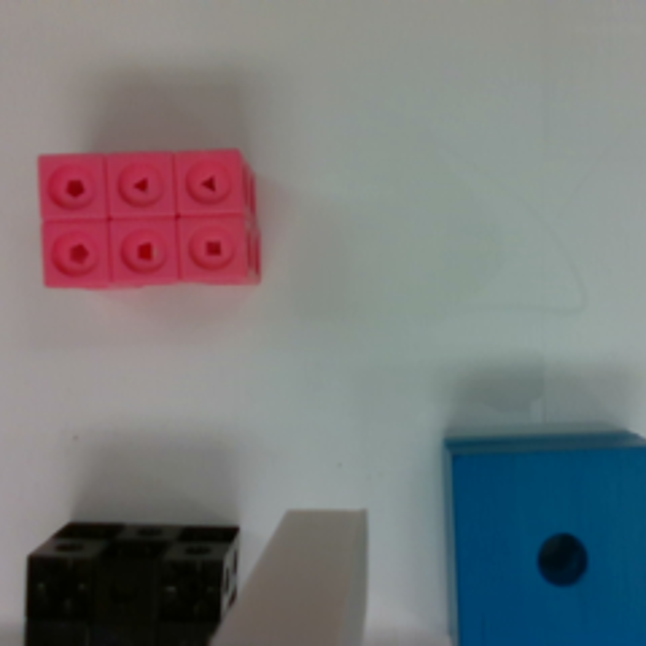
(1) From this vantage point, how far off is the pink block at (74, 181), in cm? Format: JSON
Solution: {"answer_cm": 25.1}
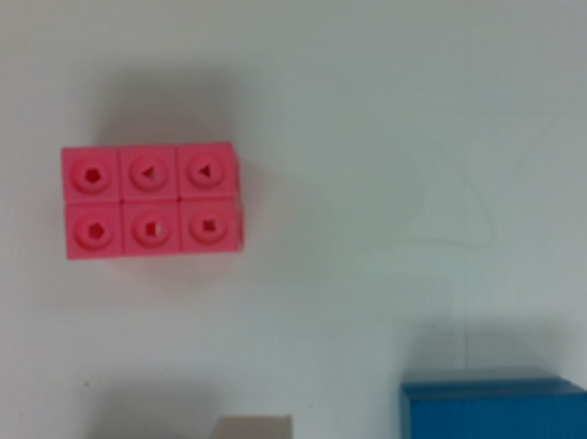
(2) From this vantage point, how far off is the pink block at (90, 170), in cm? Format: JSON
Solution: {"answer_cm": 26.4}
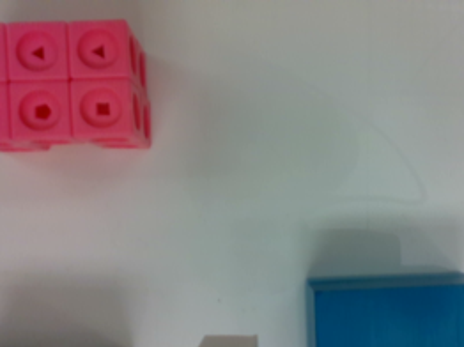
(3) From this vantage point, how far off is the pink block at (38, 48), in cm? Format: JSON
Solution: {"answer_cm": 18.3}
